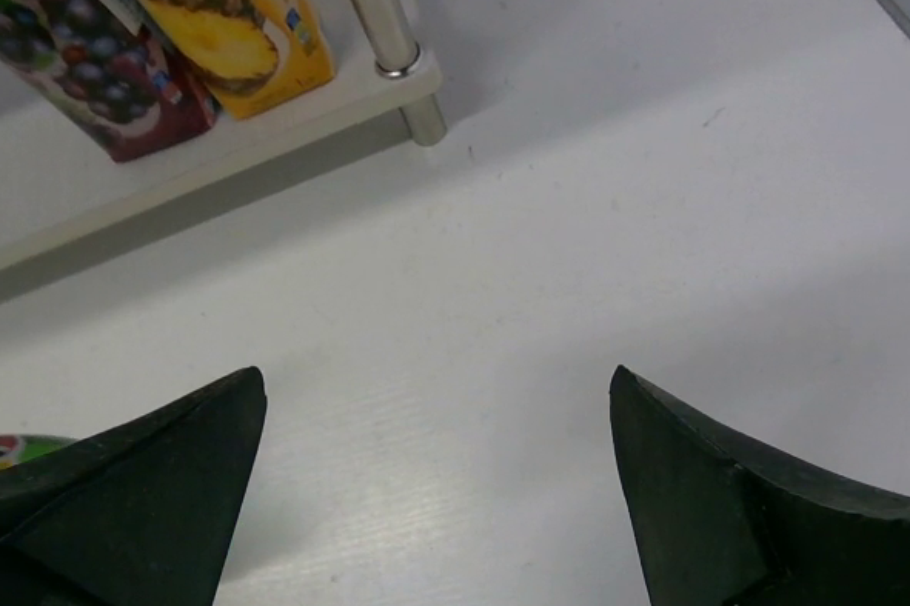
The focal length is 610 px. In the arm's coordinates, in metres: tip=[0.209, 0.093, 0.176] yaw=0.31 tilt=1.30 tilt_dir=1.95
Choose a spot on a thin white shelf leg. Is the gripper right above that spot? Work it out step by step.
Thin white shelf leg: pixel (424, 126)
Spot straight below the gripper: (535, 485)
Error right in the image ~ -0.060 m
Error up in the image ~ 0.226 m
Image right, in the arm's axes = (cos(yaw), sin(yaw)) = (cos(0.31), sin(0.31)) = (0.952, 0.305)
Image up, in the arm's axes = (-sin(yaw), cos(yaw)) = (-0.305, 0.952)
Move = error right * image right + error up * image up = -0.060 * (0.952, 0.305) + 0.226 * (-0.305, 0.952) = (-0.126, 0.197) m
Goal = tip + move = (0.209, 0.093) + (-0.126, 0.197) = (0.083, 0.290) m
Distance to move = sqrt((-0.126)**2 + 0.197**2) = 0.234 m
Lined up (within 0.02 m)? 0.234 >= 0.02, so no
